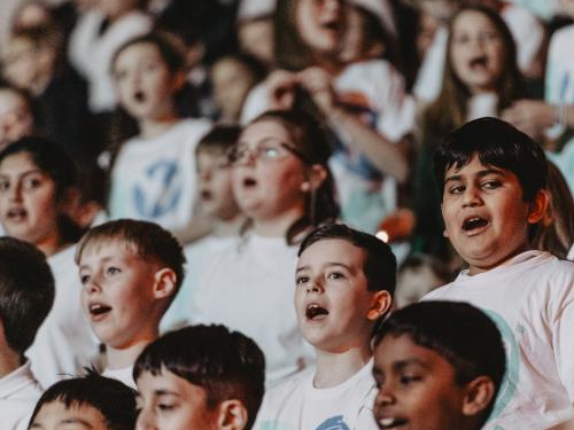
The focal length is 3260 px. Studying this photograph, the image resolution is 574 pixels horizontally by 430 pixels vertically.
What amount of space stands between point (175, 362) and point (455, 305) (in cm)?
99

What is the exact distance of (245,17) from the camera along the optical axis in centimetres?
1599

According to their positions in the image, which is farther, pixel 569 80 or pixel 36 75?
pixel 36 75

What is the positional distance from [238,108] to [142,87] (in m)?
0.85

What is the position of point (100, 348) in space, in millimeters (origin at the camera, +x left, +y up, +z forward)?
(559, -399, 9790)

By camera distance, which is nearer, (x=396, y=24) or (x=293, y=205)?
(x=293, y=205)

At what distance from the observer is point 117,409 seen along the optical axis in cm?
780

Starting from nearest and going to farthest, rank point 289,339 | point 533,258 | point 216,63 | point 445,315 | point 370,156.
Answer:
point 445,315, point 533,258, point 289,339, point 370,156, point 216,63

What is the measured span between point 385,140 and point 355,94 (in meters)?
0.51

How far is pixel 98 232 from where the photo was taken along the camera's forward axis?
30.5 ft

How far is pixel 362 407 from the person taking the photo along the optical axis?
784 cm

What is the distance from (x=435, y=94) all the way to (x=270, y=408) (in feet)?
14.2

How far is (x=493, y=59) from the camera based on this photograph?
1156 cm

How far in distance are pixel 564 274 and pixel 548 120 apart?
3109 millimetres

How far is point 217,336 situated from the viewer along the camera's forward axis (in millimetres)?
7479

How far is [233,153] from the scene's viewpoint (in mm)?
10608

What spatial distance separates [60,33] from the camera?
653 inches

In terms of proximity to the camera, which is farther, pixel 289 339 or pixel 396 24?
pixel 396 24

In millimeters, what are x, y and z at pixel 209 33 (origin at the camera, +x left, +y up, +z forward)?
(397, 930, 16753)

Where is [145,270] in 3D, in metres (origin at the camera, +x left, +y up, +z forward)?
(0.40, -0.16, 9.23)

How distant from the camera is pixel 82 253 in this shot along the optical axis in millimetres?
9269

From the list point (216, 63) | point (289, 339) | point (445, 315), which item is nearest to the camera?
point (445, 315)

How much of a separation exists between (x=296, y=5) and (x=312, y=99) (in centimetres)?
104
